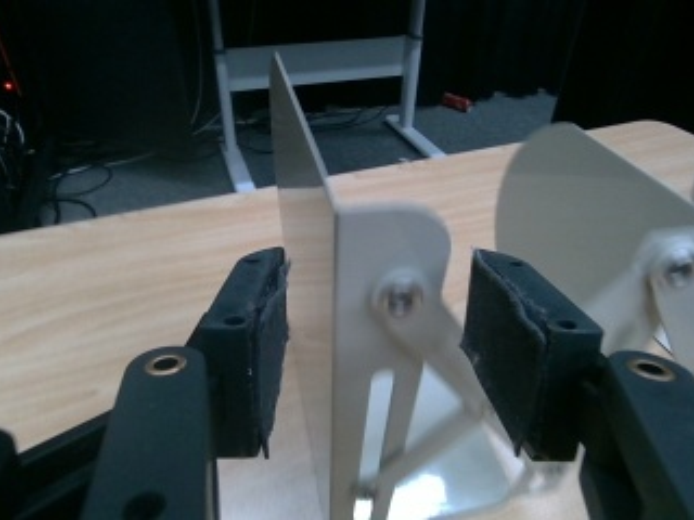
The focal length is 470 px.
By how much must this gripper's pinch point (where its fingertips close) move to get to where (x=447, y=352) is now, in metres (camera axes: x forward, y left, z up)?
(-0.015, -0.015, -0.012)

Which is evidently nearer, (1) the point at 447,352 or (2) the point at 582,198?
(1) the point at 447,352

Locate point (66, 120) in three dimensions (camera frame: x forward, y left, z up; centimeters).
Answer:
(158.7, 97.1, 48.3)

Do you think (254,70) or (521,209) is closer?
(521,209)

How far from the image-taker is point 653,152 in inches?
19.69

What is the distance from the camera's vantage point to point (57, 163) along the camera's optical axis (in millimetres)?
1620

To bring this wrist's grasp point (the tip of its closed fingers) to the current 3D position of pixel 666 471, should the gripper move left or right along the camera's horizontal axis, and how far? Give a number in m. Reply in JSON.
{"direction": "right", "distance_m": 0.028}

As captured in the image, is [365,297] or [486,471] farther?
[486,471]

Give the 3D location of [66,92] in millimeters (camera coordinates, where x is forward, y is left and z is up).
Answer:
(1514, 926, 554)

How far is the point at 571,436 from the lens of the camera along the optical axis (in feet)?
0.258

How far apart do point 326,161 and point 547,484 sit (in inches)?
63.36

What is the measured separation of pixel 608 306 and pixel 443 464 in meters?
0.126

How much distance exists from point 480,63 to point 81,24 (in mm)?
1590

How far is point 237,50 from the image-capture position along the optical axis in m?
1.597

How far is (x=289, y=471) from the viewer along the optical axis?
221mm

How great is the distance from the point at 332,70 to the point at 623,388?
1846 millimetres

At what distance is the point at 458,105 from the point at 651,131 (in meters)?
1.721

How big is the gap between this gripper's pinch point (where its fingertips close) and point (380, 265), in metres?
0.026

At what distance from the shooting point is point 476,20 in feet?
6.582

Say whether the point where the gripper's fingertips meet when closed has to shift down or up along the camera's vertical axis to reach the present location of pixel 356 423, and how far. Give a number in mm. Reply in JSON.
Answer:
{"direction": "down", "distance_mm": 33}

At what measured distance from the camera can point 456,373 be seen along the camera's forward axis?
0.342 feet

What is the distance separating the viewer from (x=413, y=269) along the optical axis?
9.0 cm

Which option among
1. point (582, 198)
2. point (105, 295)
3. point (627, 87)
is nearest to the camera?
point (582, 198)

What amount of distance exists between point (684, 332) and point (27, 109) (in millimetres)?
1866

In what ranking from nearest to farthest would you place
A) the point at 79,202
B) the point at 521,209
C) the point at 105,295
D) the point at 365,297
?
the point at 365,297 → the point at 521,209 → the point at 105,295 → the point at 79,202

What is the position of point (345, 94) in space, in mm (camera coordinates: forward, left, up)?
(2065, 7, 727)

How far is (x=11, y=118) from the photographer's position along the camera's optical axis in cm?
140.5
